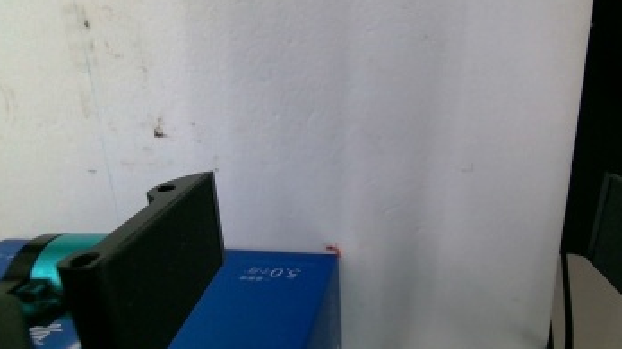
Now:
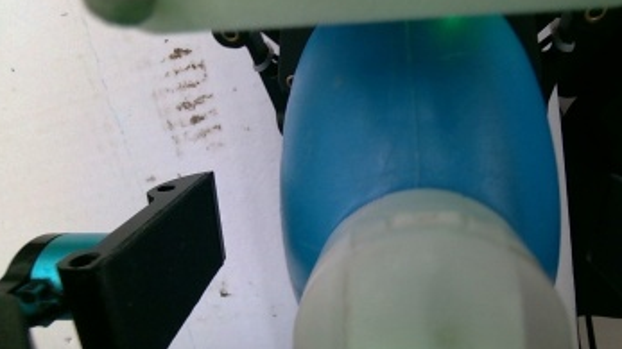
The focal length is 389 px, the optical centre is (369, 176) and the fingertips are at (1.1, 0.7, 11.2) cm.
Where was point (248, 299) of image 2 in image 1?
[187, 145]
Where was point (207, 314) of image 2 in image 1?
[135, 158]
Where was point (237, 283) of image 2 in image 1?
[176, 123]
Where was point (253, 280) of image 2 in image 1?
[196, 120]
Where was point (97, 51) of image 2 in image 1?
out of view
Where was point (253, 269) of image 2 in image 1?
[197, 108]
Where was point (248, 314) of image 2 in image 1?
[185, 163]
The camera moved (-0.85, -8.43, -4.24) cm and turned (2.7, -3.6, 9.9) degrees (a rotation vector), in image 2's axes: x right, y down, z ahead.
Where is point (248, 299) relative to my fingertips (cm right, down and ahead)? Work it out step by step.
In image 1: (187, 145)
Lens distortion: small
Without the rotation = (187, 145) rotated by (-2.7, 3.6, -9.9) degrees = (215, 193)
Parallax in y = 193 - 299 = -106 px
Pixels from centre = 193 - 176 = 17 px
Depth = (focal length * move down - pixels from centre * move ahead) / parallax = (389 * (-8.43) - 17 * (-4.24)) / (-106) = (-3279.27 - (-72.08)) / (-106) = -3207.19 / (-106) = 30.3 cm
Right of the camera = (x - centre x) * depth / focal length = (248 - 369) * 30.3 / 389 = -9.4 cm
Down from the camera = (y - centre y) * depth / focal length = (299 - 176) * 30.3 / 389 = 9.6 cm
Offset = (right, down, depth) - fingertips = (-9.4, 9.6, 30.3) - (1.1, 0.7, 11.2) = (-10.5, 8.9, 19.1) cm
Would closing now pinch that exact spot? no
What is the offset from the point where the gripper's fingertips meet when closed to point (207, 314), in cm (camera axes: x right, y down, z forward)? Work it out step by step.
In image 1: (135, 158)
Lens distortion: small
Without the rotation = (135, 158) rotated by (-2.7, 3.6, -9.9) degrees = (169, 214)
Parallax in y = 214 - 314 = -100 px
Pixels from centre = 214 - 176 = 38 px
Depth = (focal length * move down - pixels from centre * move ahead) / parallax = (389 * (-8.43) - 38 * (-4.24)) / (-100) = (-3279.27 - (-161.12)) / (-100) = -3118.15 / (-100) = 31.2 cm
Right of the camera ~ -13.1 cm
Down from the camera ~ 11.2 cm
Offset = (right, down, depth) - fingertips = (-13.1, 11.2, 31.2) - (1.1, 0.7, 11.2) = (-14.2, 10.5, 20.0) cm
Would closing now pinch that exact spot? no
